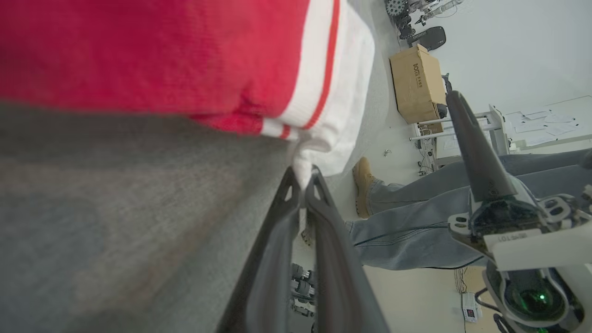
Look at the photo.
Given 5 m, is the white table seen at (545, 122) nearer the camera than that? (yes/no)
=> yes
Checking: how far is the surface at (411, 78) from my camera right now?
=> roughly 1.98 m
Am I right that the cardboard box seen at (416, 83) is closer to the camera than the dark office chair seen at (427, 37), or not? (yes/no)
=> yes
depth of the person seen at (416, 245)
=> roughly 0.60 m
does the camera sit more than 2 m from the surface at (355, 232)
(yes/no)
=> no
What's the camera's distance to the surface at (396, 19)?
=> roughly 2.77 m
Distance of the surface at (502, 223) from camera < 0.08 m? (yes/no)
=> no
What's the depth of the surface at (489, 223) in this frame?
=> roughly 0.15 m
